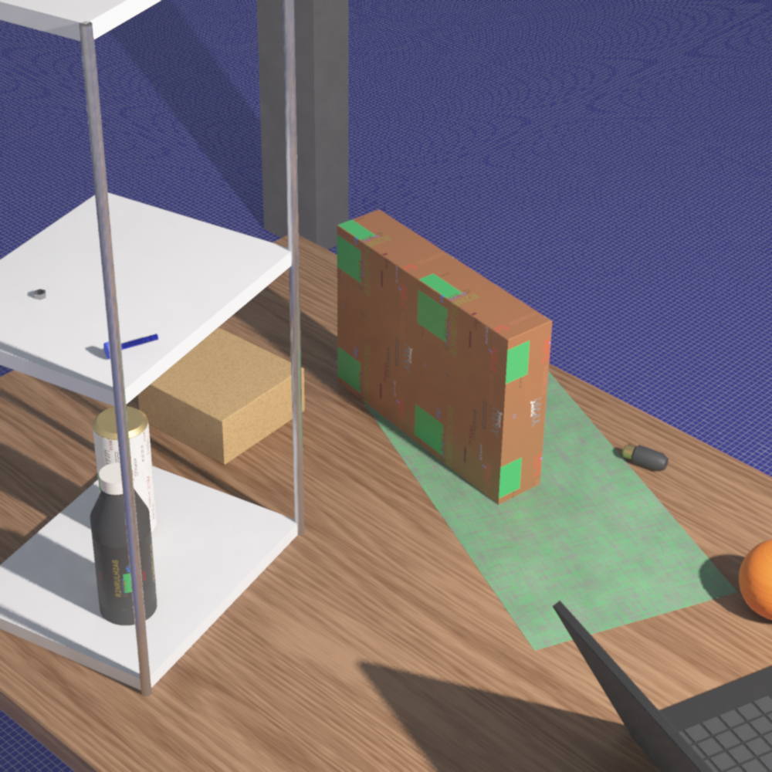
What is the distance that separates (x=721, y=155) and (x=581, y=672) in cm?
264.4

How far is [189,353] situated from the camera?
1988mm

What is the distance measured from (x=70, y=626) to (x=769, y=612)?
0.66 meters

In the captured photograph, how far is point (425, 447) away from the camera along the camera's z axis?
1.94 meters

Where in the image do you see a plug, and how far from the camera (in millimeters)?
(645, 457), 1908 millimeters

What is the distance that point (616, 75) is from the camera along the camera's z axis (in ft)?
14.64

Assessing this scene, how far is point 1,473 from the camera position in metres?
1.90

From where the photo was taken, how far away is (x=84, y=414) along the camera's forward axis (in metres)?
1.99

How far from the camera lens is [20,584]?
68.30 inches

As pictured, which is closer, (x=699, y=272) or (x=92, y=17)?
(x=92, y=17)

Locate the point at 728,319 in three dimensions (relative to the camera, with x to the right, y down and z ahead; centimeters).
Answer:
(67.6, -13.2, 355.0)

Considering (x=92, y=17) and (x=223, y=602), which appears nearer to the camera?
(x=92, y=17)

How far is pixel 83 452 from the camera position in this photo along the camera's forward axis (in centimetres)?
193.3

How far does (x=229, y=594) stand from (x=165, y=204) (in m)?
2.28

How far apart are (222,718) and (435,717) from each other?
0.19 m

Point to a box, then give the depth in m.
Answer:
[442,354], 1.850 m

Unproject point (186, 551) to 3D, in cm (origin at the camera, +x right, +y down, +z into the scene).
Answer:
(-19.7, 16.4, 177.8)

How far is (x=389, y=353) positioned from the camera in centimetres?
193.4

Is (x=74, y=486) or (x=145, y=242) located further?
(x=74, y=486)
